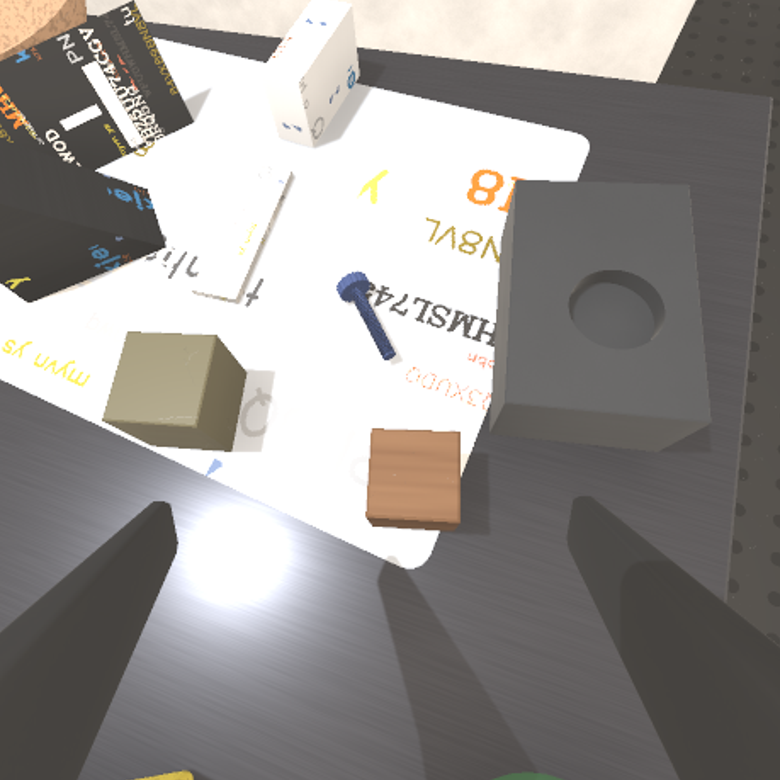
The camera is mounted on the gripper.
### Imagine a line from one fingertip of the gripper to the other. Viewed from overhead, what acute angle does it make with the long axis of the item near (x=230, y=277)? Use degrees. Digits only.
72

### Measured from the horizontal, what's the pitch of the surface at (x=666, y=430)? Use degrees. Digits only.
90

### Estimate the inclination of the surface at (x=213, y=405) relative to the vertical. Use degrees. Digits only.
0

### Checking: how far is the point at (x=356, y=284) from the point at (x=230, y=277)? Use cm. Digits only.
6.2

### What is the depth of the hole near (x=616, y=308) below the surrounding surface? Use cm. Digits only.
0.8

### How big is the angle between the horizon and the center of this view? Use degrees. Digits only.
68

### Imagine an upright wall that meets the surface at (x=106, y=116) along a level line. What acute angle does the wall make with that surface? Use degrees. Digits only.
20

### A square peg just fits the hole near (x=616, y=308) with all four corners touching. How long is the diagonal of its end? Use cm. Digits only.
3.1

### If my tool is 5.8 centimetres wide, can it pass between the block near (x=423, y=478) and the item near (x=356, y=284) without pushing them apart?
no

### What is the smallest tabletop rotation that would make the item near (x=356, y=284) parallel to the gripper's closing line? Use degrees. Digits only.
67

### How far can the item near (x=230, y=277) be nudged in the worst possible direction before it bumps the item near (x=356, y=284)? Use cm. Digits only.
4.5

